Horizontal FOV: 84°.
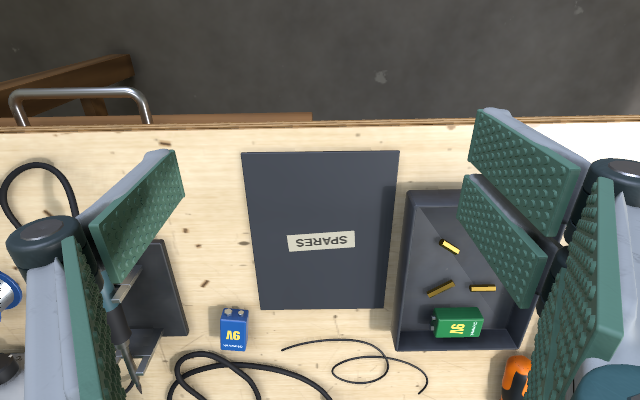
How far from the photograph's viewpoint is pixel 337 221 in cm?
30.9

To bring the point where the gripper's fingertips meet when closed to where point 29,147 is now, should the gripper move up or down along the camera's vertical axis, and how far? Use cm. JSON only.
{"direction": "up", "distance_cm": 2.9}

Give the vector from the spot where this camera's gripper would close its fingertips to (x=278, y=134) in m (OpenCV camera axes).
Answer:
(-0.033, -0.039, 0.098)

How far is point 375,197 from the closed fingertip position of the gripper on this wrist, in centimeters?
13.1

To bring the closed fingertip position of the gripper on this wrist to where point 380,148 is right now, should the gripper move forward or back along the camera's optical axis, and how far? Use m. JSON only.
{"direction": "forward", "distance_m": 0.104}

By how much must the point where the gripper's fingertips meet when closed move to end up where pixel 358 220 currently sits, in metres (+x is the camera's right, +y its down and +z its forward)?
(0.032, 0.029, 0.133)

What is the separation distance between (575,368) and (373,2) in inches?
38.99

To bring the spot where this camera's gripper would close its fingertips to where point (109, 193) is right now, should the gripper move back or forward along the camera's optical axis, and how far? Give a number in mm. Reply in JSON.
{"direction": "back", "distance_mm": 40}

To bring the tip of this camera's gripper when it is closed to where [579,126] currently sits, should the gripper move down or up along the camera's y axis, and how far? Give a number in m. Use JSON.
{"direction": "up", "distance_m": 0.045}

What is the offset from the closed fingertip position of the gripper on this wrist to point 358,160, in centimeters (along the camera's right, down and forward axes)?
(2.9, -2.0, 10.6)

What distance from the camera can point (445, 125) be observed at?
0.891 feet

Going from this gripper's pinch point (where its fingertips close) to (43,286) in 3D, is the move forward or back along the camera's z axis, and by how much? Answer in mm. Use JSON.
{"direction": "back", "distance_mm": 75}

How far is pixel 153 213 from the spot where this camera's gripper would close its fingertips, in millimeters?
79

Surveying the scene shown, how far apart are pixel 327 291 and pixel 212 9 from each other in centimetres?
84.3

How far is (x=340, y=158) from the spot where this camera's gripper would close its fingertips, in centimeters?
10.8

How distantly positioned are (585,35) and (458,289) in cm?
96.7

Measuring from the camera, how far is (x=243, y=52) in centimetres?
95.1

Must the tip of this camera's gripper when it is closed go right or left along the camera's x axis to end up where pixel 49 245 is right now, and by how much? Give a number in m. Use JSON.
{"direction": "left", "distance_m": 0.083}

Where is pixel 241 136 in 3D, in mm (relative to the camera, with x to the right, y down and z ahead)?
(-60, -49, 274)

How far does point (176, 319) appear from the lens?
35.9 centimetres
